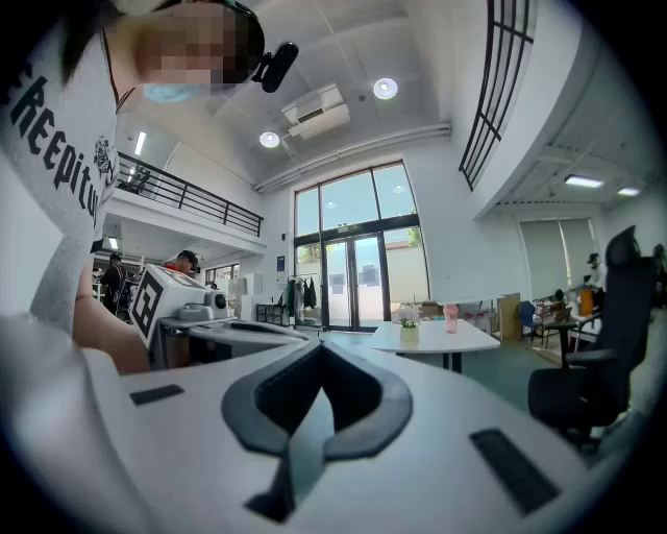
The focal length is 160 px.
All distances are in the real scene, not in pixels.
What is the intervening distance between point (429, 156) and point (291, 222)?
4.392 metres

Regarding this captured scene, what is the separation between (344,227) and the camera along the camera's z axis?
168.91 inches

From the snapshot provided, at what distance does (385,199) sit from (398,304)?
273.5 cm

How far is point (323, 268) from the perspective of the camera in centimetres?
442.5

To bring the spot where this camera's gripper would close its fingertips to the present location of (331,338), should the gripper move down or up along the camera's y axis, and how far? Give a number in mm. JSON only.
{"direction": "down", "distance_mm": 1709}

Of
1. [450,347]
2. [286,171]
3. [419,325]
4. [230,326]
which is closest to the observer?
[230,326]

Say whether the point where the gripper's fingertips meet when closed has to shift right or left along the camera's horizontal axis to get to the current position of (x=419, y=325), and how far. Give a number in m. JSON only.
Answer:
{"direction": "right", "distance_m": 0.764}

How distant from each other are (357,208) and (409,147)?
2.259 meters

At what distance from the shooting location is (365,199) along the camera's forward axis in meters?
4.144

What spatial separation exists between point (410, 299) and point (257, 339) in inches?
155.46

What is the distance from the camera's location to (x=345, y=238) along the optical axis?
427.1 centimetres

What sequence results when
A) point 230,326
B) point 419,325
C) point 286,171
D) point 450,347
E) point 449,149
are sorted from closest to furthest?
point 230,326 < point 450,347 < point 419,325 < point 449,149 < point 286,171

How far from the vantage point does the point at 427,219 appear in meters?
3.094

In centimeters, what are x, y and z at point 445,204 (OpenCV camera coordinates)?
(272.7, -136.0, 292.5)

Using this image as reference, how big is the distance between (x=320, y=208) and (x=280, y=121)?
2.777 metres

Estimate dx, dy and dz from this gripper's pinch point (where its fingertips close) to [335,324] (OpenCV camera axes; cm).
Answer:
(26.6, 161.2, 404.9)

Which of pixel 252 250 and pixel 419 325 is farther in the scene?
pixel 252 250

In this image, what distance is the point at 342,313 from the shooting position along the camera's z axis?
4.123m

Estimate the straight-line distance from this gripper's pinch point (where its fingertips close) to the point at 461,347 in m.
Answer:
0.869

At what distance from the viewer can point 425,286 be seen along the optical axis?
3257mm

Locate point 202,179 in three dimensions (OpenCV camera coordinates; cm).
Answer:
(-327.9, -226.5, 323.6)

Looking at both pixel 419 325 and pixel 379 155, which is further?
pixel 379 155

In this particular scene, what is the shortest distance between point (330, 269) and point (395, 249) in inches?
71.66

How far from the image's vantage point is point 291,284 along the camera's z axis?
424.3 centimetres

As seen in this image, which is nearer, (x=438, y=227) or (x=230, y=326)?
(x=230, y=326)

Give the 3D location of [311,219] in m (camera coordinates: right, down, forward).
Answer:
(-0.459, -1.422, 4.809)

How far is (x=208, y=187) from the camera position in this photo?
3.431 m
